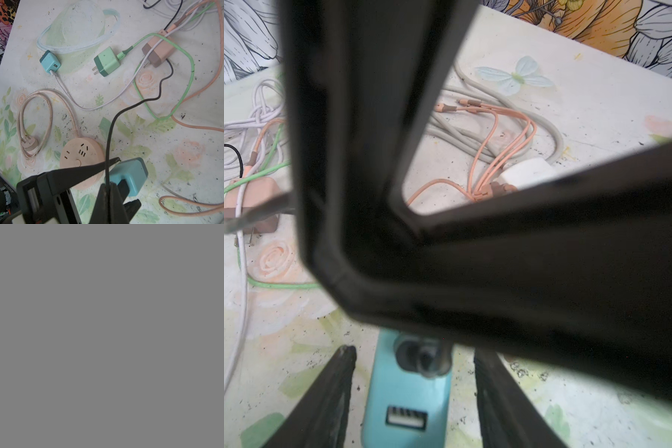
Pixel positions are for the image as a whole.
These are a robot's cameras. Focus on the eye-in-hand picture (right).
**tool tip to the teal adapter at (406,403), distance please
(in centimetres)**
2 cm

